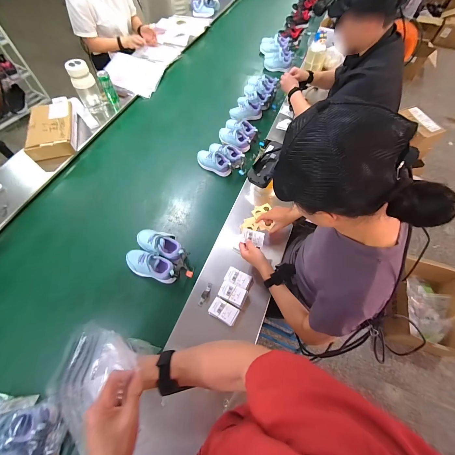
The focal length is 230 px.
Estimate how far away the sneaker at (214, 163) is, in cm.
99.4
